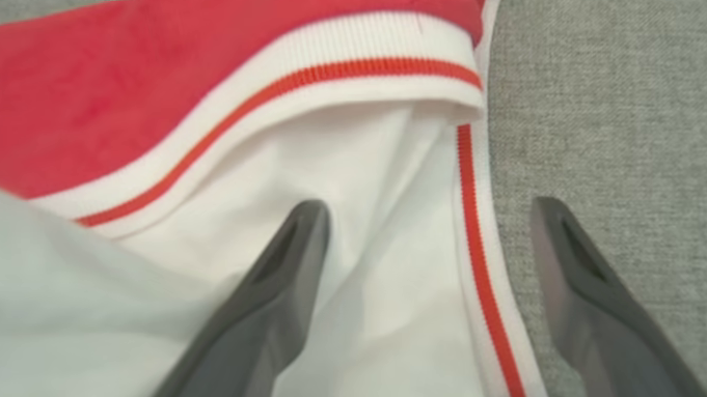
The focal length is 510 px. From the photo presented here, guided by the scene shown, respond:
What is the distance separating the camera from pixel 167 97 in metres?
0.135

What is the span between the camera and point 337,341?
0.383ft

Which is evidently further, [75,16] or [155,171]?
[75,16]

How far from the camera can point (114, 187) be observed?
138 millimetres

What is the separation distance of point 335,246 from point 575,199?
5.9cm

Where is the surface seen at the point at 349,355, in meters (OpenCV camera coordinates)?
(-0.001, 0.035, 0.115)

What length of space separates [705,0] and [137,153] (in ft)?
0.522

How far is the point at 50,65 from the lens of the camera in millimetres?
160

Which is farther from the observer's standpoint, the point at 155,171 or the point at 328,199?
the point at 155,171

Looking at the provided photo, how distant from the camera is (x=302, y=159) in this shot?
112 mm

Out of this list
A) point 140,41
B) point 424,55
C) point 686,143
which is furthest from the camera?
point 140,41

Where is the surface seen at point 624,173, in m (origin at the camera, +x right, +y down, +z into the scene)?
(0.066, -0.006, 0.119)

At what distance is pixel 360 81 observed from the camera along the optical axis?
0.319 ft

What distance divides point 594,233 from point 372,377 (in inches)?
2.39

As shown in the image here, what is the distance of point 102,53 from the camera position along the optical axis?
0.510 ft

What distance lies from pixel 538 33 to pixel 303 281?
0.314 feet

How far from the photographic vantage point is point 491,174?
0.125 m

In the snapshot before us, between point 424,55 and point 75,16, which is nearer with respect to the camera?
point 424,55

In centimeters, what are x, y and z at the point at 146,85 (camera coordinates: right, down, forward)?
(-5.6, -3.1, 14.4)

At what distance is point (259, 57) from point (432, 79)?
37 mm

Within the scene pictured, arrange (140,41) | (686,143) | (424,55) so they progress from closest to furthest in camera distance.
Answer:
(424,55), (686,143), (140,41)

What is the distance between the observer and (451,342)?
0.113 m

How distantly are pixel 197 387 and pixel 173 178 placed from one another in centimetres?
7.0
